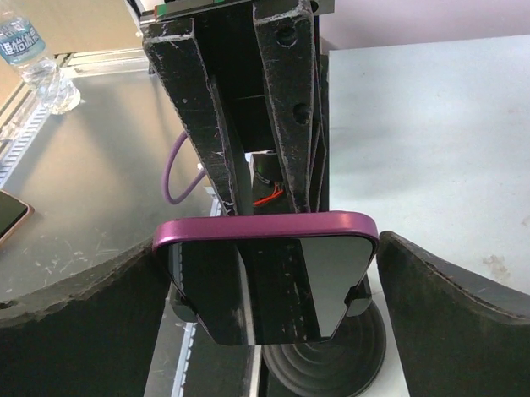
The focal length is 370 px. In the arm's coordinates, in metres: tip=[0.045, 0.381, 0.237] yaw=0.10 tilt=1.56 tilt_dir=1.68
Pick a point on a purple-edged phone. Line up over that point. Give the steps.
Purple-edged phone: pixel (265, 270)
Where the gripper would land: (315, 370)
Error right in the image ≈ 0.001 m
Error up in the image ≈ -0.023 m (as if seen from straight overhead; perspective puts the point's pixel above the landing spot)
Image right, in the arm's axes = (cos(yaw), sin(yaw)) = (cos(0.10), sin(0.10)) = (0.995, 0.100)
Image up, in the arm's axes = (-sin(yaw), cos(yaw)) = (-0.100, 0.995)
Move = error right × image right + error up × image up = 0.001 × (0.995, 0.100) + (-0.023) × (-0.100, 0.995) = (0.003, -0.023) m
Target = tip + move = (0.045, 0.381) + (0.003, -0.023) = (0.048, 0.358) m
Distance to move = √(0.003² + (-0.023)²) = 0.023 m
Lined up to begin with (within 0.02 m)? 0.023 ≥ 0.02, so no
